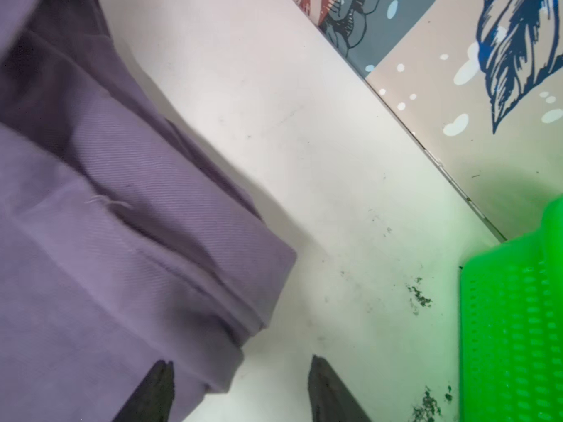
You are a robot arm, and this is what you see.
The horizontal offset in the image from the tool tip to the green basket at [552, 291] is 22 cm to the right.
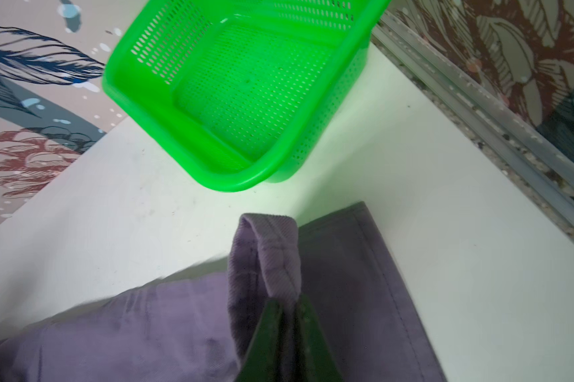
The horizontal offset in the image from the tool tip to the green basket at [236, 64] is 9 cm to the left.
